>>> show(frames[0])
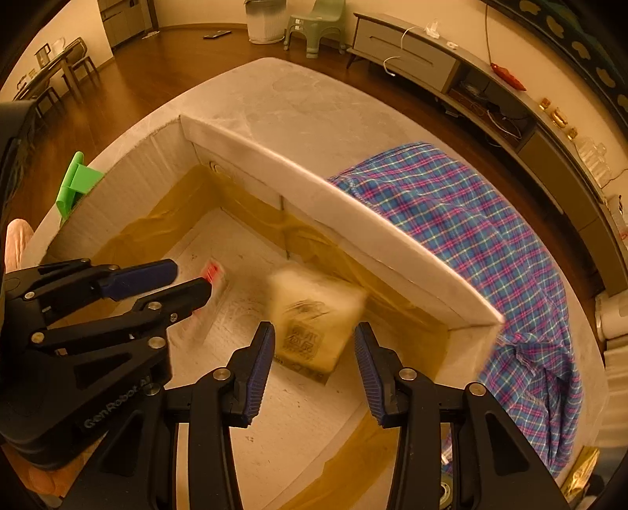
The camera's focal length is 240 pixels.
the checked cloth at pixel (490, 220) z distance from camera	24.2 centimetres
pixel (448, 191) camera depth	24.8 centimetres
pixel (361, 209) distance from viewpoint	9.8 centimetres
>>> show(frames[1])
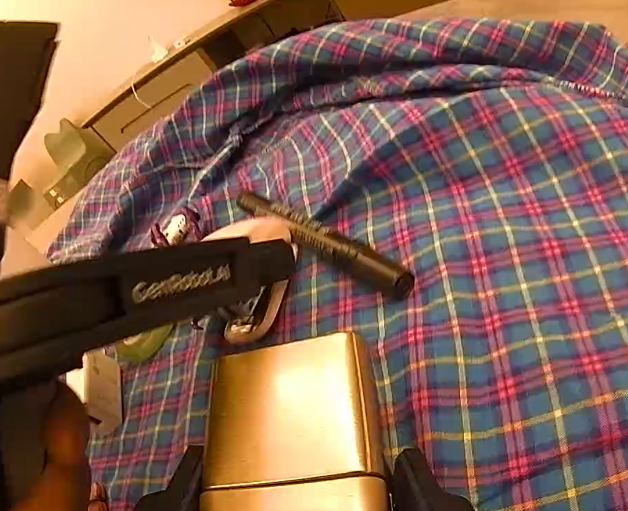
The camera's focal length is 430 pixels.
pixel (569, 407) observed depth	10.6 centimetres
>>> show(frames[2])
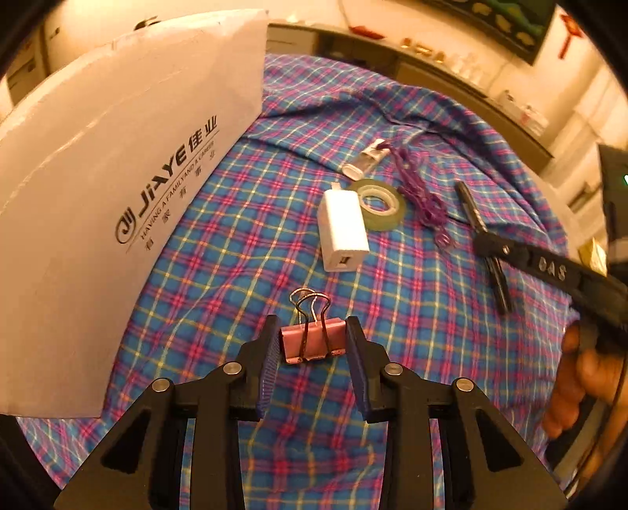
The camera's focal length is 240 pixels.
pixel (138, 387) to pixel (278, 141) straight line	21.6 centimetres
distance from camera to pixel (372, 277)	15.4 centimetres
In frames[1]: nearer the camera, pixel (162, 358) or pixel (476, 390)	Pixel (476, 390)
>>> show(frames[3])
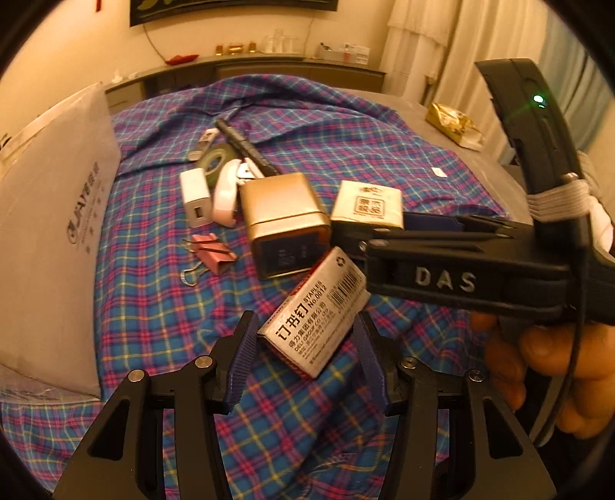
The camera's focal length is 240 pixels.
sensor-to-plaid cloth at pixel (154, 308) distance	13.4 centimetres
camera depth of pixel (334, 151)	27.7 centimetres
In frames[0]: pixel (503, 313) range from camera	20.6 centimetres
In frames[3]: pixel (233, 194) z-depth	17.1 centimetres
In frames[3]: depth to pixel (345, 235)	14.6 centimetres
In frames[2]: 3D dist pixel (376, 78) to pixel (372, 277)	37.8 centimetres
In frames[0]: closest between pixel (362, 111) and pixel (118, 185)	Pixel (118, 185)
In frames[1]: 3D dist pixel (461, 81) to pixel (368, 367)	19.7 centimetres
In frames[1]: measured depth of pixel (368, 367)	11.3 centimetres
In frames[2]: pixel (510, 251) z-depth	13.3 centimetres
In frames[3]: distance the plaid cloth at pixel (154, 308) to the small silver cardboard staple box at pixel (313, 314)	10.7 centimetres
